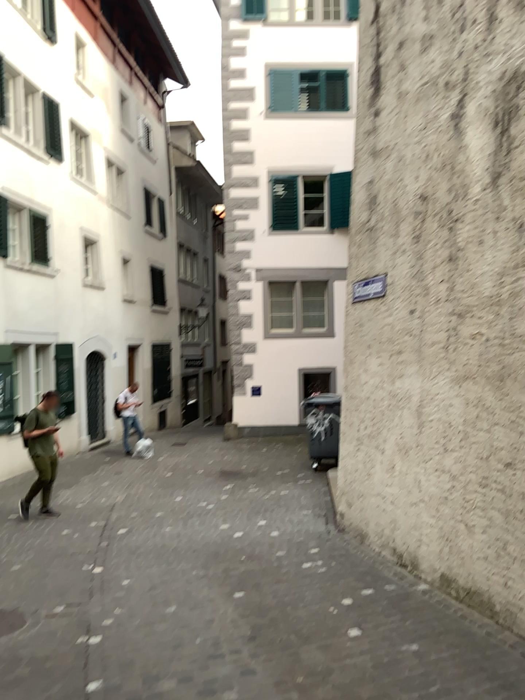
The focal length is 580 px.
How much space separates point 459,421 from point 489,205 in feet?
4.95

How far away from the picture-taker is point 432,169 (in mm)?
4719

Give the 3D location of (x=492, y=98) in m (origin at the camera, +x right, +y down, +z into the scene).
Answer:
(1.53, -1.67, 3.90)

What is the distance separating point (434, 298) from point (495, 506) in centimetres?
166

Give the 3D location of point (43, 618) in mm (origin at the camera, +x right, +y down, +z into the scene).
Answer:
(-1712, 2103, 4543)

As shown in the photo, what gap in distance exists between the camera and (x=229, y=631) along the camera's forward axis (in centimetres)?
408

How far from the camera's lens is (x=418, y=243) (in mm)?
4973

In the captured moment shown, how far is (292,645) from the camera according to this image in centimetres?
378

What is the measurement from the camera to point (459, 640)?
3.63 m

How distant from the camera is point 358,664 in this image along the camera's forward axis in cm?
344

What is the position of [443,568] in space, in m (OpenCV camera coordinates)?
(1.34, 1.65, 4.36)

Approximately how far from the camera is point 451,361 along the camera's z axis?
14.2ft

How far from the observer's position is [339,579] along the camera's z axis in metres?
4.88

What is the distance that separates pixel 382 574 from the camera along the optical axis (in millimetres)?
4887
